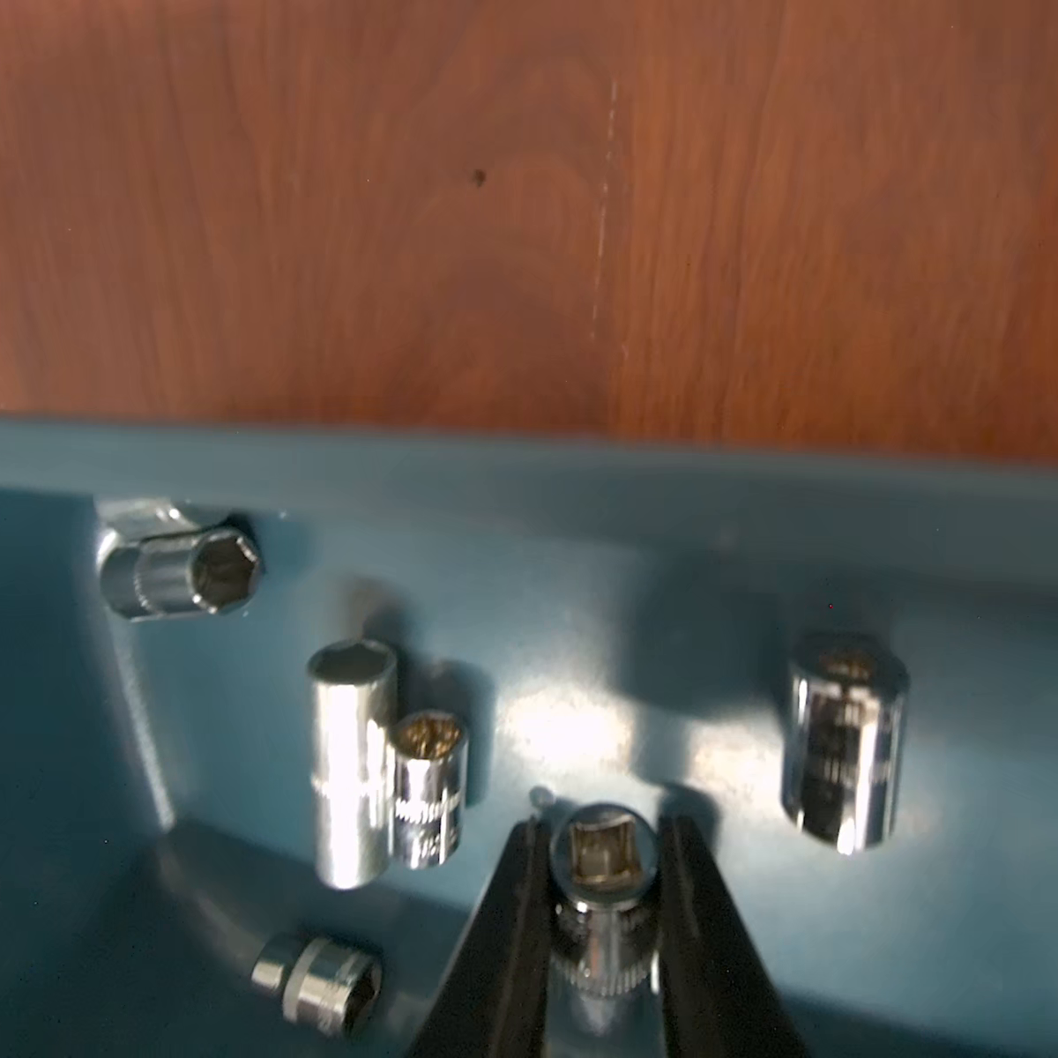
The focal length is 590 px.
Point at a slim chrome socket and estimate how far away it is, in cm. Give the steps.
Position in the image: (844, 674)
Edge pixels: (787, 740), (898, 747)
Size in the image = √((898 − 787)² + (747 − 740)²) = 111 px
Actual size ≈ 1.6 cm
Distance = focal length × actual size ÷ size in the image = 590 × 1.6 ÷ 111 = 8.5 cm
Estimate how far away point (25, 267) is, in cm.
12.2
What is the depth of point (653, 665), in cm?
11.0
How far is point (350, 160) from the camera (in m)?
0.100
